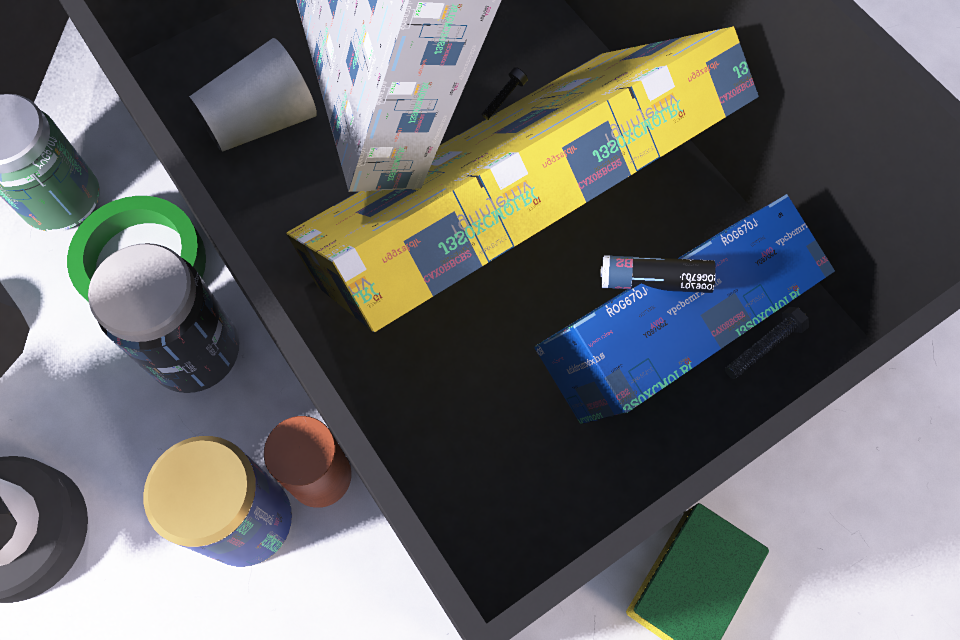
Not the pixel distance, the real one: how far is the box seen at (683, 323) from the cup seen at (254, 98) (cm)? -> about 38.1 cm
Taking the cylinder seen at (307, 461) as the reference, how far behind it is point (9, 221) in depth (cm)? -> about 15.5 cm
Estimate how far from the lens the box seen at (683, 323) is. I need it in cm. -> about 54.6 cm
